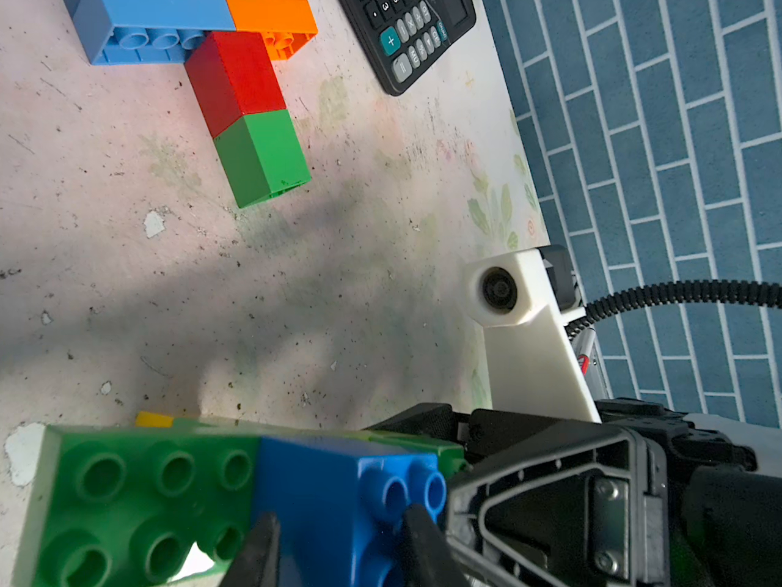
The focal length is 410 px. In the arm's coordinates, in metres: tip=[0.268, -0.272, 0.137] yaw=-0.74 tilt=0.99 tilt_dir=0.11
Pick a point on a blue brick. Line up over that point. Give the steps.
Blue brick: at (325, 493)
Where the gripper would land: (340, 511)
Gap right in the image ≈ -0.005 m
Gap up in the image ≈ 0.004 m
Image right, in the arm's axes = (cos(yaw), sin(yaw)) = (cos(-0.74), sin(-0.74)) = (0.738, -0.674)
Image up, in the arm's axes = (-sin(yaw), cos(yaw)) = (0.674, 0.738)
Move = gap right × image right + gap up × image up = -0.005 × (0.738, -0.674) + 0.004 × (0.674, 0.738) = (-0.001, 0.006) m
Target = tip + move = (0.268, -0.272) + (-0.001, 0.006) = (0.267, -0.266) m
Length of the move = √((-0.001)² + 0.006²) = 0.006 m
Lined up to begin with (within 0.02 m)? 0.006 < 0.02, so yes
